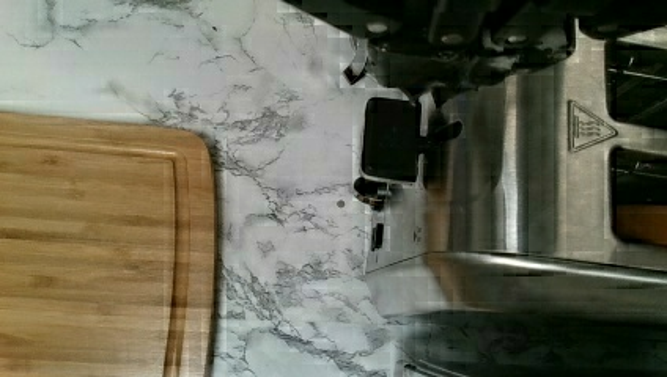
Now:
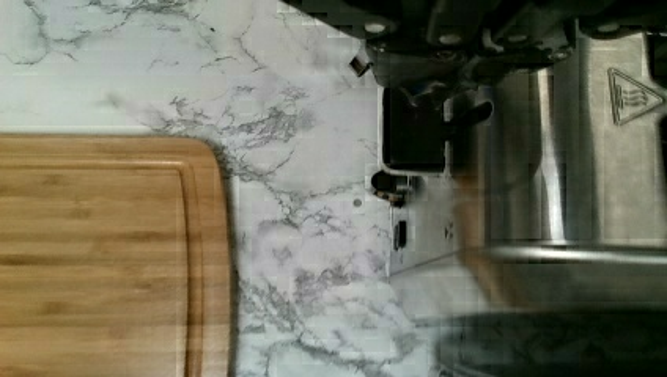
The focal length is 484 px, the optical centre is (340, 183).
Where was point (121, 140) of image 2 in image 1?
[120, 127]
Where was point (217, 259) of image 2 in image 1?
[203, 247]
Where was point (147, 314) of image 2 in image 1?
[133, 295]
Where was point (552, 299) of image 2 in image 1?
[503, 302]
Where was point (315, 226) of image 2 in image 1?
[299, 223]
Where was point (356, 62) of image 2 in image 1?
[349, 70]
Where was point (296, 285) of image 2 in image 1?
[277, 276]
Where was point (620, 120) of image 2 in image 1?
[575, 147]
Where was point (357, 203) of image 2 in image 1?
[341, 204]
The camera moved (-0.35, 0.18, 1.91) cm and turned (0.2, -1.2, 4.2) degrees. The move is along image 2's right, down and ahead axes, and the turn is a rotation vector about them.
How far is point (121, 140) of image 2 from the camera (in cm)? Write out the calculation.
Same point in image 1: (120, 127)
Lens distortion: small
With the camera's turn undone = (120, 127) rotated by (-0.2, 1.2, -4.2) degrees = (129, 145)
Parallax in x = 129 - 121 = 8 px, too small to triangulate
Estimated depth ≈ 32.8 cm
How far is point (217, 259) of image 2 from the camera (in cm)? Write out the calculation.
Same point in image 1: (203, 247)
Lens distortion: small
With the camera's turn undone = (203, 247) rotated by (-0.2, 1.2, -4.2) degrees = (219, 258)
Parallax in x = 219 - 217 = 2 px, too small to triangulate
Estimated depth ≈ 31.5 cm
